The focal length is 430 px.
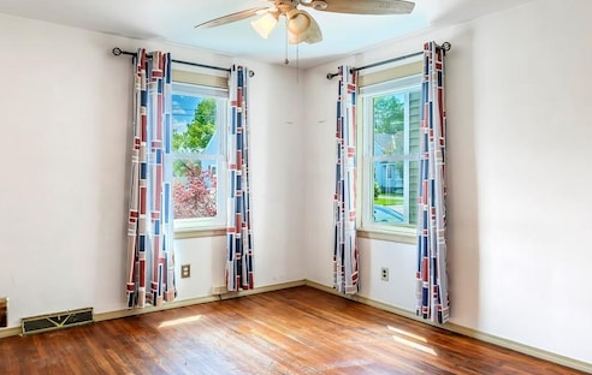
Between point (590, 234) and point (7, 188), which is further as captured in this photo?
point (7, 188)

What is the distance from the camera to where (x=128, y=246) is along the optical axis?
3678mm

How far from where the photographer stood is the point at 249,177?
4.38 metres

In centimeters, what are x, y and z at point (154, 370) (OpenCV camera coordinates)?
(-87, 113, 272)

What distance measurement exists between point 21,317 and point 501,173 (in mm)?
3697

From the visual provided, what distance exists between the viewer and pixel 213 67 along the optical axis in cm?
417

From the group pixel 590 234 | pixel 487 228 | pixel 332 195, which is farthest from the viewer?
pixel 332 195

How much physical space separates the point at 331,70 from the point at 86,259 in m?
2.91

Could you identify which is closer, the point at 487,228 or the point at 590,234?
the point at 590,234

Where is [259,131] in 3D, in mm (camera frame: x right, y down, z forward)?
(-385, -587, 4546)

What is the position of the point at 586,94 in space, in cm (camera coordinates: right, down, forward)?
(179, -58, 267)

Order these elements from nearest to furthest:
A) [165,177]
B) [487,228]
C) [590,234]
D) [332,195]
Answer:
[590,234] → [487,228] → [165,177] → [332,195]

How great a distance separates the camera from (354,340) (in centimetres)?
325

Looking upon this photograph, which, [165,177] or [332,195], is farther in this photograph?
[332,195]

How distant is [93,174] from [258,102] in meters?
1.77

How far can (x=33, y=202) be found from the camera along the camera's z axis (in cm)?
332

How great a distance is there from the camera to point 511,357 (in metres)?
2.92

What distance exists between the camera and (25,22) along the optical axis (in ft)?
10.7

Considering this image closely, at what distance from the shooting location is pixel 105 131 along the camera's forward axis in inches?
143

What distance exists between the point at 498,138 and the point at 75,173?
3267mm

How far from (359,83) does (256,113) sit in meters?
1.10

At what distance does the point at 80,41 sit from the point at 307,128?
236 cm

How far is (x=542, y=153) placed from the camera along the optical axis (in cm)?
289
